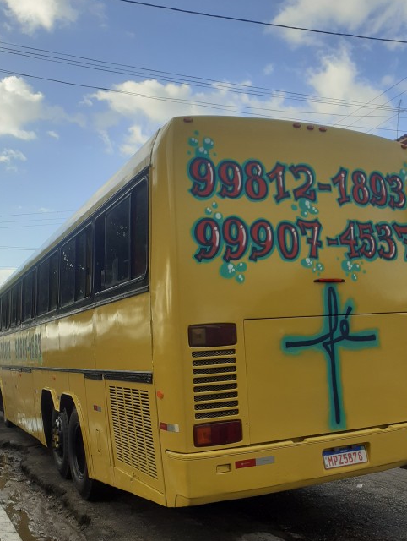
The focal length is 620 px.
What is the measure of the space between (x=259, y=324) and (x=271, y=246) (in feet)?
1.91

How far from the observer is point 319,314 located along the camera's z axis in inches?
178

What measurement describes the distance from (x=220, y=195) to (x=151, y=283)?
0.79 m

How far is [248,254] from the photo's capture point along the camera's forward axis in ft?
14.4

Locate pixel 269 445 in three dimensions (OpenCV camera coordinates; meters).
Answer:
(0.46, 1.20, 4.19)

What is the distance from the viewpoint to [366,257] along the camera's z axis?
4790mm

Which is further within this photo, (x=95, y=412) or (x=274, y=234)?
(x=95, y=412)

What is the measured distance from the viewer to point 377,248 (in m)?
4.86

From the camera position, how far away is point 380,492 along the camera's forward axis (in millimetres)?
5980

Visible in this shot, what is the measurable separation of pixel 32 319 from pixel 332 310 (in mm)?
5731

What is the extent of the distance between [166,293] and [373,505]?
3.04 metres

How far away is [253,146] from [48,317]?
4324 millimetres

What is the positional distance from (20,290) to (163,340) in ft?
22.2

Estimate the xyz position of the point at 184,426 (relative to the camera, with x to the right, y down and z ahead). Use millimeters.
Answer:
(-124, 1019, 4010)

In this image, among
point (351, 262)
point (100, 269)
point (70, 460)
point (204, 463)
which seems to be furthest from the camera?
point (70, 460)

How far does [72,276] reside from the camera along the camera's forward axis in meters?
6.74

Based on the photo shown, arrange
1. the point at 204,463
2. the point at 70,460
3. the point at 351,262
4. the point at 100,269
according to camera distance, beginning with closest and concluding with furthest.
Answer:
the point at 204,463
the point at 351,262
the point at 100,269
the point at 70,460

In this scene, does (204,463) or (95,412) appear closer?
(204,463)

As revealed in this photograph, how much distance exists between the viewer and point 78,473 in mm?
6595

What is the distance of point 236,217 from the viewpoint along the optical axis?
14.5 ft

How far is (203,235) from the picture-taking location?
4288mm

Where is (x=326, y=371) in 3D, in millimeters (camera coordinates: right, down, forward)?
(898, 737, 4466)

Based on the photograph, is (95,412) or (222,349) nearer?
(222,349)
